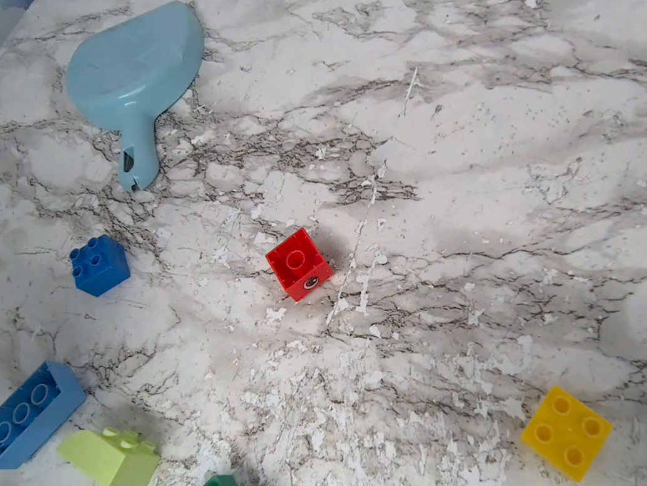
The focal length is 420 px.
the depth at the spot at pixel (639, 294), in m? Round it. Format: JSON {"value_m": 0.22}
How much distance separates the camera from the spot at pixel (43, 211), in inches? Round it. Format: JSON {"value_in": 16}
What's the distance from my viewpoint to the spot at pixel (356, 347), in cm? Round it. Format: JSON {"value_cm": 26}
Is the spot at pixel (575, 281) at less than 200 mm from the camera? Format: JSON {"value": false}
